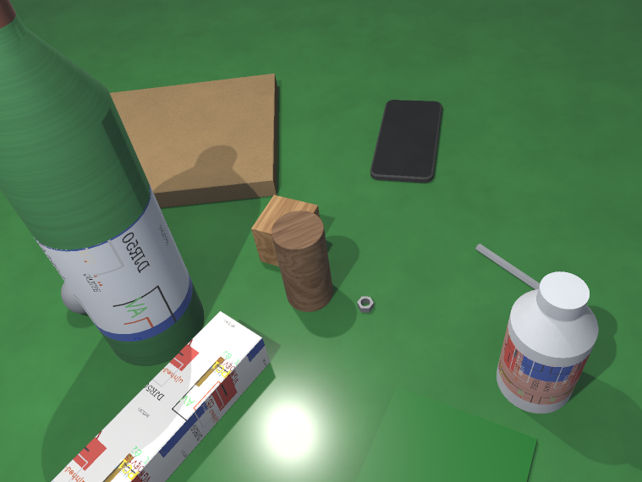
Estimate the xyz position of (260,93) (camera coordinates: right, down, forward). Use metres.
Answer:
(-0.075, -0.185, 0.726)

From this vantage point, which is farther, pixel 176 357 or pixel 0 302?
pixel 0 302

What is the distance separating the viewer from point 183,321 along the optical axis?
0.490 metres

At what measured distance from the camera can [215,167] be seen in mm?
637

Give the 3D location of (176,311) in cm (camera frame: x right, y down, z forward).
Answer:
(-11.9, 5.8, 47.7)

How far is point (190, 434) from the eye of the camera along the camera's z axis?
0.435 metres

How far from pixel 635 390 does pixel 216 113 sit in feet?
1.726

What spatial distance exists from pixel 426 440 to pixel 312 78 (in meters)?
0.515

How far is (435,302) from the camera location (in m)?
0.517

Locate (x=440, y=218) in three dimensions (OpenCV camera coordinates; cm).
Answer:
(12.0, -2.3, 58.4)

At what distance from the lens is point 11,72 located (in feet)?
1.037

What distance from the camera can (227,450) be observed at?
44.5cm

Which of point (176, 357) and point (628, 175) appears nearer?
point (176, 357)

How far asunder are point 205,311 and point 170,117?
0.291 meters

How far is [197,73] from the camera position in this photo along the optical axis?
2.683ft

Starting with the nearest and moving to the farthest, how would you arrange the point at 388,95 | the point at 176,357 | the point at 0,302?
1. the point at 176,357
2. the point at 0,302
3. the point at 388,95

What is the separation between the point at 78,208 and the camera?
36.4 cm

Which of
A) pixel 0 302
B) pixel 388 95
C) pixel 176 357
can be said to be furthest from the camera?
pixel 388 95

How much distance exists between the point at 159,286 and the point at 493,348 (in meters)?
0.275

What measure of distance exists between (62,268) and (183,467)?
17.5 centimetres

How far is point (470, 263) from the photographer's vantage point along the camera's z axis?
0.542 metres

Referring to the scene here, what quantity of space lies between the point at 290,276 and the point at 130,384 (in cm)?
16.5

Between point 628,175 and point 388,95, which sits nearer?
point 628,175
